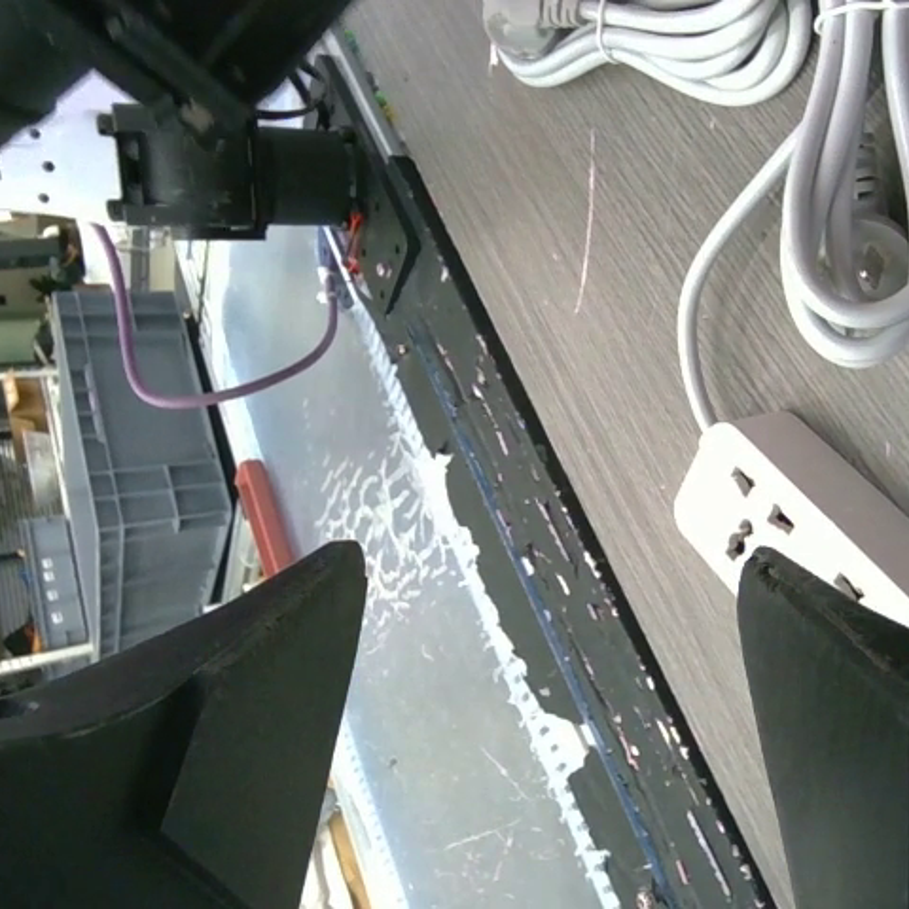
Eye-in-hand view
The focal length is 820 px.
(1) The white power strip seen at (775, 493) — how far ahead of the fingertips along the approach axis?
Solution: The white power strip seen at (775, 493): 3.0 inches.
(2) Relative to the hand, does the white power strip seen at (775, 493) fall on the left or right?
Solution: That's right.
